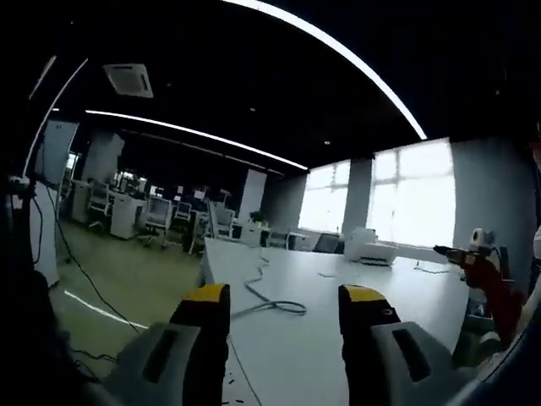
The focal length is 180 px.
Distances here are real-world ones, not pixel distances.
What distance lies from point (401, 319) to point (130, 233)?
3837 mm

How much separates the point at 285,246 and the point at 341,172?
220.7 centimetres

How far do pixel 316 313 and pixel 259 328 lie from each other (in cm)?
15.0

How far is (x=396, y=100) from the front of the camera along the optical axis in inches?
60.72

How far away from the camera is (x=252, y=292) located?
0.405m

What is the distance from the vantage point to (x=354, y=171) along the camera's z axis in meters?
3.702

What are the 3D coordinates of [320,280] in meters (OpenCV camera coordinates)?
(0.151, 0.293, 0.625)

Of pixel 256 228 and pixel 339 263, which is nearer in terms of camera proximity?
pixel 339 263

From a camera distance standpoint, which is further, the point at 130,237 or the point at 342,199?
the point at 342,199

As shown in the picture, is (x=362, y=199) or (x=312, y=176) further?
(x=312, y=176)

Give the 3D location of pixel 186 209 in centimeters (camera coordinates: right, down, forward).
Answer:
(-289.0, 16.7, 485.5)

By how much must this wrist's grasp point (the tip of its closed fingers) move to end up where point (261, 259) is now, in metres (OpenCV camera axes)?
(-0.093, 0.217, 0.704)

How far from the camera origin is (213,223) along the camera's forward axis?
1.296 meters

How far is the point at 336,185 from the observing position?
4227 millimetres

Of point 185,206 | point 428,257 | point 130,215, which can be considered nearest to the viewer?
point 428,257

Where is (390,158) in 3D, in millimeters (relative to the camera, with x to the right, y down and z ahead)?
(2137, -883, 2916)

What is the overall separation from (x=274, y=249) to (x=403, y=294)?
2.885ft

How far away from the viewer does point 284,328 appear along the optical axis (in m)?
0.260

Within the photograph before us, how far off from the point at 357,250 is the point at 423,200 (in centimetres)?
202.5

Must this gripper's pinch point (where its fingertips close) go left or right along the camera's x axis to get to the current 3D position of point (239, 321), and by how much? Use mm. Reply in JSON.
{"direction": "left", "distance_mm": 71}

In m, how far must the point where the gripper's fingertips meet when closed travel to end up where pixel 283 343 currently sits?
0.187

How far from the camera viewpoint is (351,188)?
3.690 metres

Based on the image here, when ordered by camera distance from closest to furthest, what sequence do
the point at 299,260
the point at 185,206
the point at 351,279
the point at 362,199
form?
the point at 351,279, the point at 299,260, the point at 362,199, the point at 185,206

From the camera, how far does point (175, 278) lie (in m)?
1.761

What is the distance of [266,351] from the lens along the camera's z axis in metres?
0.186

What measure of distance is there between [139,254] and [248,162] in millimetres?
4225

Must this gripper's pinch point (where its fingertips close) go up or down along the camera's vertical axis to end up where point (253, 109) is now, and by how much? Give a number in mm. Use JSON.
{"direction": "up", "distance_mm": 1611}
